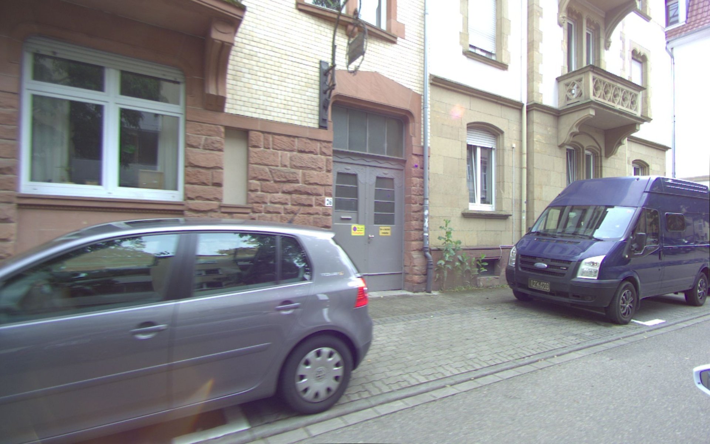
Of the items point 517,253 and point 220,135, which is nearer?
point 220,135

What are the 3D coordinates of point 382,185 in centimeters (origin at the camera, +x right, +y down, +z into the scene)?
(60, -93, 890)

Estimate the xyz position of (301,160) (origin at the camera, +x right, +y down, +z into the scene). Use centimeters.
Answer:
(-100, -109, 645)

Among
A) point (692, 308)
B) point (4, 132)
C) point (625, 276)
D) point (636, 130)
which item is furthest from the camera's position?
point (636, 130)

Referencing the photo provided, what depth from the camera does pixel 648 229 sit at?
6772 mm

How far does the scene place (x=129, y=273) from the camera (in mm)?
3530

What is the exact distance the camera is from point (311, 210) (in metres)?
6.56

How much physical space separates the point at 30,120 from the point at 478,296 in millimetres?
7959

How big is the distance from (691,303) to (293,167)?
8.72 m

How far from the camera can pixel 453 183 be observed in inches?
332

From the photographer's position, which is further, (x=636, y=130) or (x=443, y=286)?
(x=636, y=130)

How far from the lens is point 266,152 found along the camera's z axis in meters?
6.13

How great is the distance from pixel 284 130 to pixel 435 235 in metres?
3.86

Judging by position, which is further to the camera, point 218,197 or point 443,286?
point 443,286

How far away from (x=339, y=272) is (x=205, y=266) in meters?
1.58

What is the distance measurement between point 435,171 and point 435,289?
8.15 ft

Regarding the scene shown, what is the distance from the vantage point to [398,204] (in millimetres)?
7960

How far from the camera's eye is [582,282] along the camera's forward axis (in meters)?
5.81

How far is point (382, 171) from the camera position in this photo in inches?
306

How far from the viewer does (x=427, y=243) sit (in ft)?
26.3

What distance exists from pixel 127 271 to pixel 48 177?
118 inches

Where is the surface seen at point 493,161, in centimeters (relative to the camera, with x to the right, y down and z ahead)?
(352, -157, 947)

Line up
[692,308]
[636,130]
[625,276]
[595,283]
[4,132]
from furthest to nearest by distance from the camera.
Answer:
[636,130] → [692,308] → [625,276] → [595,283] → [4,132]
